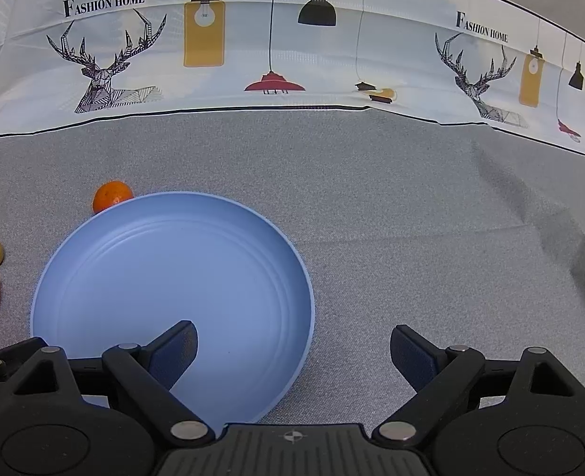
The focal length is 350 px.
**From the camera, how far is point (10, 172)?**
Looks like 30.1 centimetres.

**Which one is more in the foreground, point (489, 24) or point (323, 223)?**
Pretty sure it's point (323, 223).

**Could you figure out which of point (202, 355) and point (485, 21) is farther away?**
Point (485, 21) is further away.

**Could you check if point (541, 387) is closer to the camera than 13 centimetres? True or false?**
true

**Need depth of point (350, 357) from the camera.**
Approximately 23.1 centimetres.

